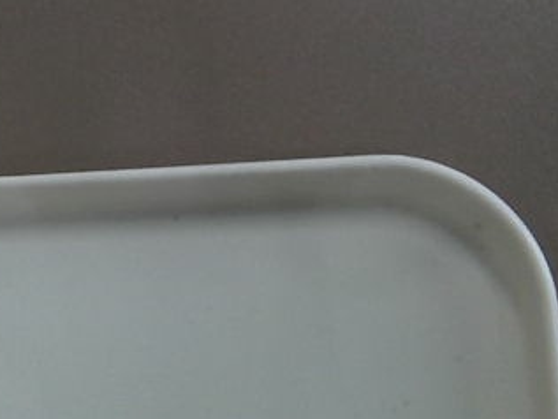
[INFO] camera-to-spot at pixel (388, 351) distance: 0.192 meters
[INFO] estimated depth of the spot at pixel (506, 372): 0.186 meters
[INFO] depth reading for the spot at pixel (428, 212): 0.192 meters
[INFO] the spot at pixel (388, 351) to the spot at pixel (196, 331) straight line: 0.045 meters
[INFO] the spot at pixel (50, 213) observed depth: 0.205 meters
